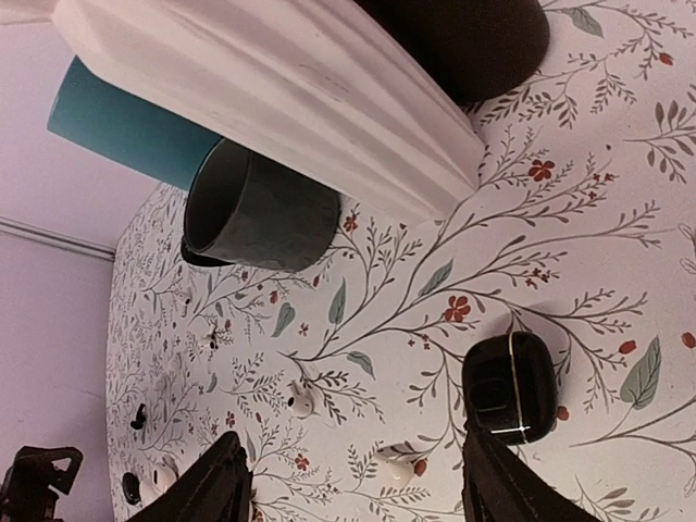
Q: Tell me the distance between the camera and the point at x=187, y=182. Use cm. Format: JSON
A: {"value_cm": 29}
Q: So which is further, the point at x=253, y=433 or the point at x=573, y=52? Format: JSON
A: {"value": "point at x=253, y=433"}
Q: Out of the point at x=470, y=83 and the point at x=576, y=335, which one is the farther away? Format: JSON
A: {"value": "point at x=470, y=83"}
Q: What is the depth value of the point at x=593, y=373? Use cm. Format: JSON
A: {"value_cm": 14}
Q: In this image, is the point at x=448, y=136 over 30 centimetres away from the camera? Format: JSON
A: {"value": false}
